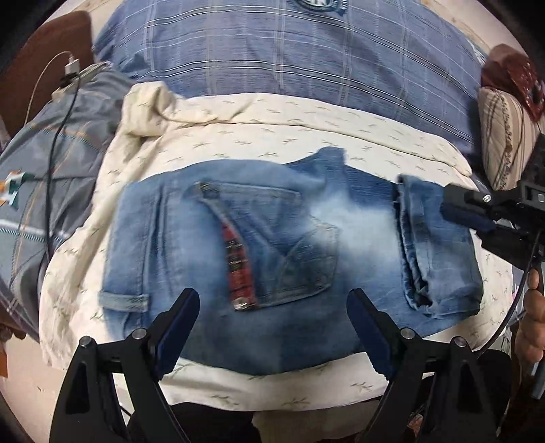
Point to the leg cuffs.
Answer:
[429,239]

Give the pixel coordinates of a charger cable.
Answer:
(48, 191)

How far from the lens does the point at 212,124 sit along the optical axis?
331 millimetres

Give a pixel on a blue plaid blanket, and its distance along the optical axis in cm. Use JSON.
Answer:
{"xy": [290, 58], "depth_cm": 32.7}

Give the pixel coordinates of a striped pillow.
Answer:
(501, 130)

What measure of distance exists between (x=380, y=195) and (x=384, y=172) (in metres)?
0.078

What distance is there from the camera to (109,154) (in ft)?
0.775

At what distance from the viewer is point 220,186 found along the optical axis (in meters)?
0.183

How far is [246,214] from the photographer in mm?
185

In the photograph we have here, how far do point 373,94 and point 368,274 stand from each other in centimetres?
43.7

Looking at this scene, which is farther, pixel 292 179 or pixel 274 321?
pixel 292 179

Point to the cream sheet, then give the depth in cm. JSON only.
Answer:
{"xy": [273, 130], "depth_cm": 32.9}

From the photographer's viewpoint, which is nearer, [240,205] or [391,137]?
[240,205]

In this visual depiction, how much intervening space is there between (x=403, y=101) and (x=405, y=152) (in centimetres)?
17.6

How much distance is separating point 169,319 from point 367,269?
0.555 ft

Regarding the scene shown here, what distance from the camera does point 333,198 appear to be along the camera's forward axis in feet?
0.723

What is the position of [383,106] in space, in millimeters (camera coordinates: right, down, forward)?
(270, -307, 382)

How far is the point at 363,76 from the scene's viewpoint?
33.9cm

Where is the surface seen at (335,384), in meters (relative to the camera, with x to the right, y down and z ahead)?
(0.062, 0.146, 0.157)

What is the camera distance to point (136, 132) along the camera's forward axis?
263 mm

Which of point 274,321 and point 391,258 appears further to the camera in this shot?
point 391,258

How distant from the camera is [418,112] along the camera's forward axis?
0.370 m
